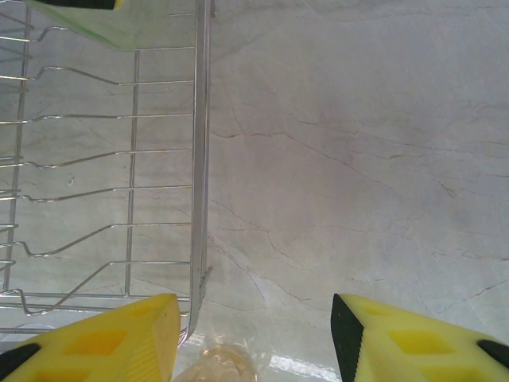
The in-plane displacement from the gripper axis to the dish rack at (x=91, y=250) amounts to 5.8 inches left and 3.9 inches down.
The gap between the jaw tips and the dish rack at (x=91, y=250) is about 9.5 inches.
